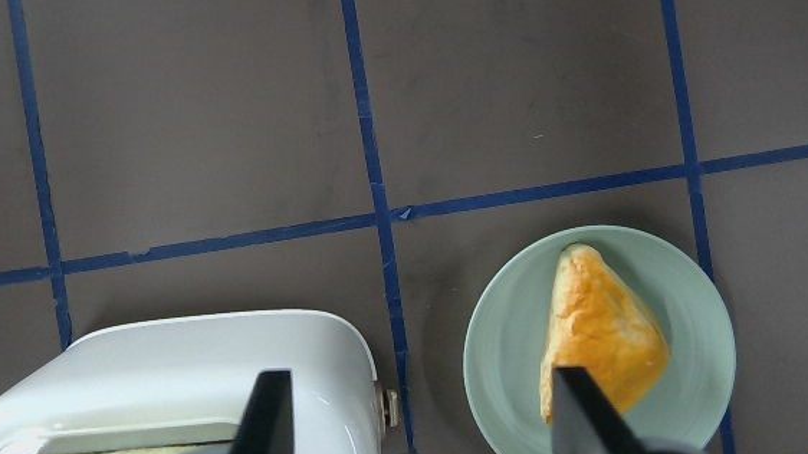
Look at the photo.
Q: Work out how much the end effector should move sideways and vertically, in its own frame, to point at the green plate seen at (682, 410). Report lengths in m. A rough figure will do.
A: Aligning the claw with the green plate seen at (682, 410) in the gripper frame takes 0.22 meters right and 0.16 meters down.
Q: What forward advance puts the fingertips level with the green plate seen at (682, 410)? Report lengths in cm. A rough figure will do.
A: Around 32 centimeters forward.
